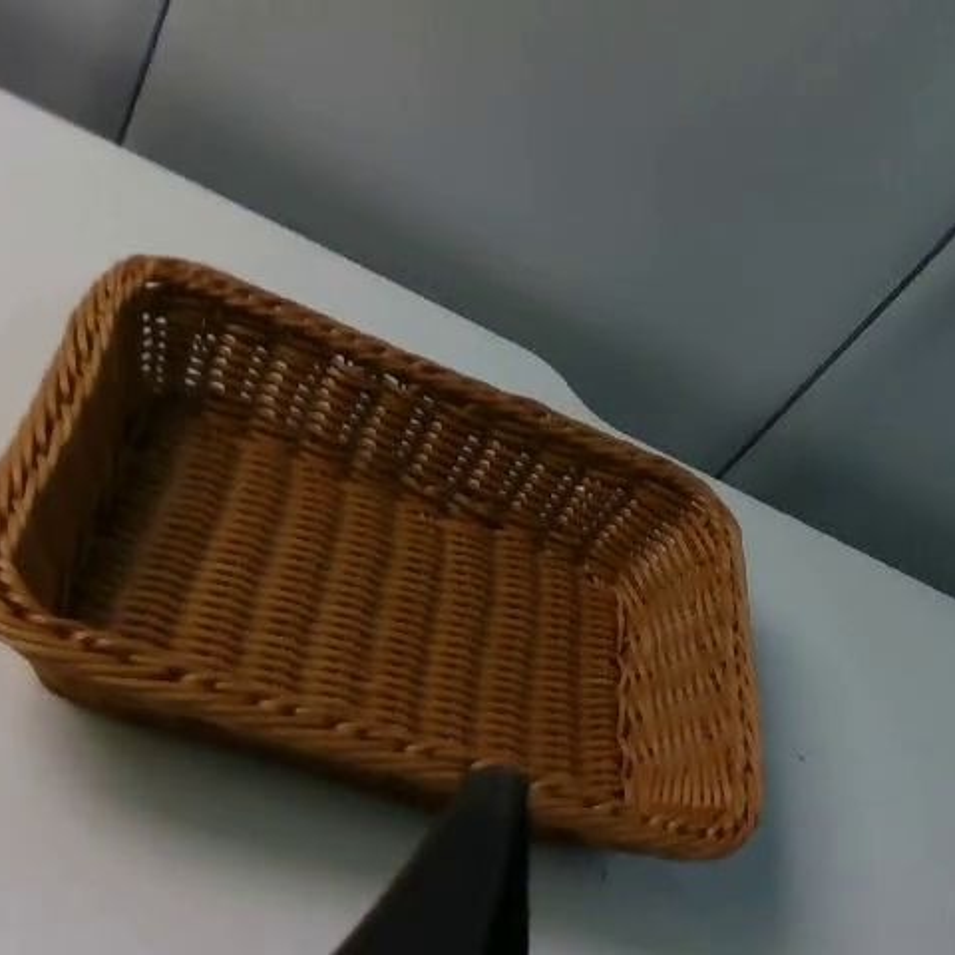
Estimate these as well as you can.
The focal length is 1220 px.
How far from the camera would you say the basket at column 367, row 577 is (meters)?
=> The depth is 0.522 m.
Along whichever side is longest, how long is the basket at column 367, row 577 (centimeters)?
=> Probably 29.8 cm.
